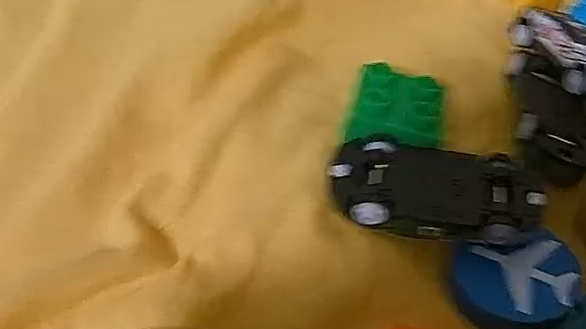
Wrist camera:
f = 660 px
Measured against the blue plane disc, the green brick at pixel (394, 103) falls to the left in the image.
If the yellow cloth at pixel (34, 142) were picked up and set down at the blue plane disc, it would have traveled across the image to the right.
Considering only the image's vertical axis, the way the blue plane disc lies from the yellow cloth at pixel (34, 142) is down.
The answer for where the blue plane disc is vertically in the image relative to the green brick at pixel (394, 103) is down.
